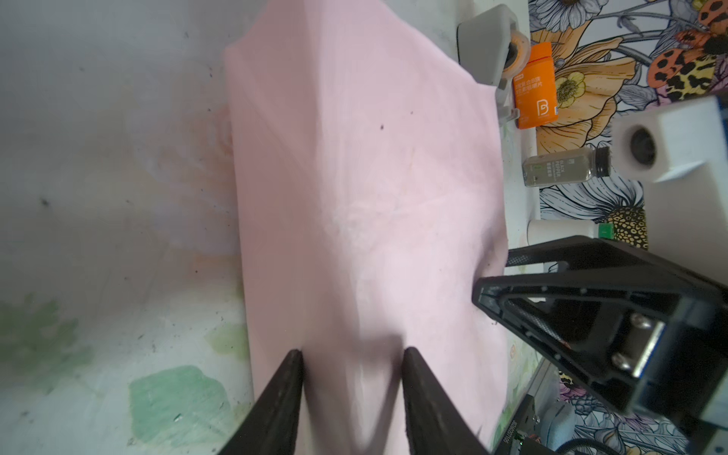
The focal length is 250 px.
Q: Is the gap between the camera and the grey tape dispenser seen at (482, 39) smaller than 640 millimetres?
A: yes
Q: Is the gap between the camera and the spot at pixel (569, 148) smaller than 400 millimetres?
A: no
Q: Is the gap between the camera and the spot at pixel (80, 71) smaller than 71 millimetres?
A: no
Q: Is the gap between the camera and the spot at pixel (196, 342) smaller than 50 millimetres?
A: no
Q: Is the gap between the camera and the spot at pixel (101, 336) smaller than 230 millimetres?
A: yes
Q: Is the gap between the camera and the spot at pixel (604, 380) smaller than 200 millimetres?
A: yes
